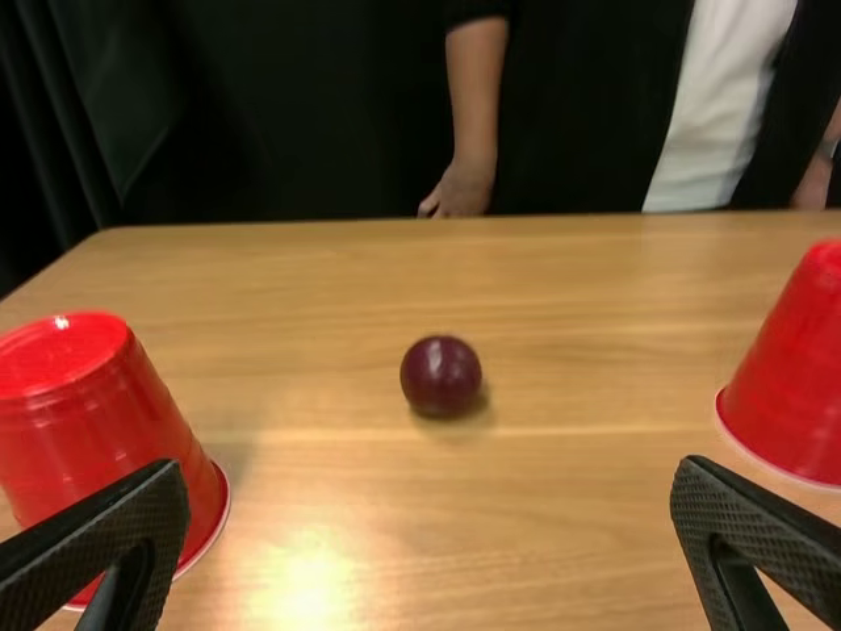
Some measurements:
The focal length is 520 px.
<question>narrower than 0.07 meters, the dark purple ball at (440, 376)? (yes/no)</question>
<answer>Yes.</answer>
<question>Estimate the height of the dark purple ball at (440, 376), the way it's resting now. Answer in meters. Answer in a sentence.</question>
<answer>It's 0.045 meters tall.</answer>
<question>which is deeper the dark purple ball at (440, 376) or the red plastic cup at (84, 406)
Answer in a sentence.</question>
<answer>The dark purple ball sits farther back.</answer>
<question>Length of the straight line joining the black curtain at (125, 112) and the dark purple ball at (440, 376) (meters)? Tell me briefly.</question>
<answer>Looks like 0.548 meters.</answer>
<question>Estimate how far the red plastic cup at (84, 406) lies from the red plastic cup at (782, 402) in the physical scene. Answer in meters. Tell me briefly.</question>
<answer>0.342 meters</answer>
